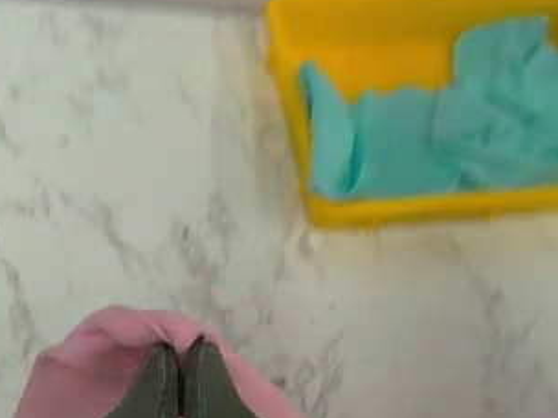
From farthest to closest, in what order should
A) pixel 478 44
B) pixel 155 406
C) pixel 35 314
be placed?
pixel 478 44, pixel 35 314, pixel 155 406

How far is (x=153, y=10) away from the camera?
0.762 metres

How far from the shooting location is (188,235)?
647 millimetres

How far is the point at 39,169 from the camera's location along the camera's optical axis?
640 millimetres

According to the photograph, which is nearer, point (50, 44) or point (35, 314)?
point (35, 314)

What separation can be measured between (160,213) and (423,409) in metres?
0.288

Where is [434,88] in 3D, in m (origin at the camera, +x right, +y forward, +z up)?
(0.162, 0.803, 0.126)

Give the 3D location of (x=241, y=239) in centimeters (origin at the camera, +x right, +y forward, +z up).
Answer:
(-3.6, 65.8, -2.8)

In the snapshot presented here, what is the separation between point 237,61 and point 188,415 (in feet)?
2.238

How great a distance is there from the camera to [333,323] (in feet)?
2.107

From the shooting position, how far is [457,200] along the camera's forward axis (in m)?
0.682

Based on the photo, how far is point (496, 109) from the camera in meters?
0.773

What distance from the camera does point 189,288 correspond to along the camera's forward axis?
2.041 feet

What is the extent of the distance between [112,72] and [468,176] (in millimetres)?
360

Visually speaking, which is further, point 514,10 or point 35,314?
point 514,10

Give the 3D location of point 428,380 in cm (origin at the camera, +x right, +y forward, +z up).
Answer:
(13.0, 64.1, -15.2)

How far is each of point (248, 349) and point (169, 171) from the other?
0.185 metres

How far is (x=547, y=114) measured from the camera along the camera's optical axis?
2.561 ft

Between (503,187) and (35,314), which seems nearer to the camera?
(35,314)

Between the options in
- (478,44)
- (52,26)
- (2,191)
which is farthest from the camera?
(478,44)

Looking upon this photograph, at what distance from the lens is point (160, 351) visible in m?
0.133

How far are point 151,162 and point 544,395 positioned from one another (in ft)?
1.364

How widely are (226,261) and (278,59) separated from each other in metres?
0.207
